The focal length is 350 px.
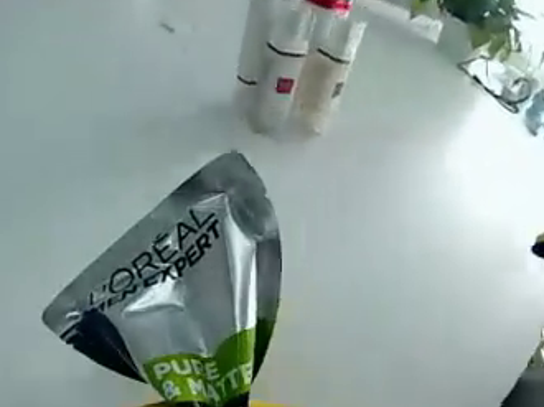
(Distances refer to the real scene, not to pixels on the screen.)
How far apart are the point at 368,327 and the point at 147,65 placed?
1.145 feet

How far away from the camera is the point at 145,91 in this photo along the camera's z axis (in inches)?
12.66

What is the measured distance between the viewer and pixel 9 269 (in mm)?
163

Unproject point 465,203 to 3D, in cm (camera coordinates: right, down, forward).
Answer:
(21.9, -0.5, 34.9)

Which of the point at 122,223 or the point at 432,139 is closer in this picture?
the point at 122,223

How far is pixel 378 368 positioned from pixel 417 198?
0.183m

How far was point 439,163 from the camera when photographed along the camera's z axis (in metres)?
0.386

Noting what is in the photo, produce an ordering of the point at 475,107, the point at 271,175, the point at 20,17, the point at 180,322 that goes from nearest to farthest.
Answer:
the point at 180,322 → the point at 271,175 → the point at 20,17 → the point at 475,107

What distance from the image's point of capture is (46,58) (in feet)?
1.120

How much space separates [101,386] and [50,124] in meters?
0.231

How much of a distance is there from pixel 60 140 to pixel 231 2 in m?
0.537

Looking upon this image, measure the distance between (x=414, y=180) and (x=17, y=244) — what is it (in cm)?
35.2

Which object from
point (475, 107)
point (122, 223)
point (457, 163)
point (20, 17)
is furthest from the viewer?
point (475, 107)

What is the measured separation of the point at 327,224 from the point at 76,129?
22.2 centimetres

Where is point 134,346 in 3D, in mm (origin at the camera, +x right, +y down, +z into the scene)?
(-42, 44, 95)

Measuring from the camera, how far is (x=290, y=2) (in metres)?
0.254

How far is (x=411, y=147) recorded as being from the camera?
387 millimetres

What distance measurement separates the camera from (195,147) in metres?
0.280

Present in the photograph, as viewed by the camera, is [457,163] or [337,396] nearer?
[337,396]

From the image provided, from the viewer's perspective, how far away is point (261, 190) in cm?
11.6

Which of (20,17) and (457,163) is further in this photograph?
(20,17)

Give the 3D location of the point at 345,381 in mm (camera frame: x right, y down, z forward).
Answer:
(46, 101, 181)

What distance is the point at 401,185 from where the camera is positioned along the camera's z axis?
0.326 m
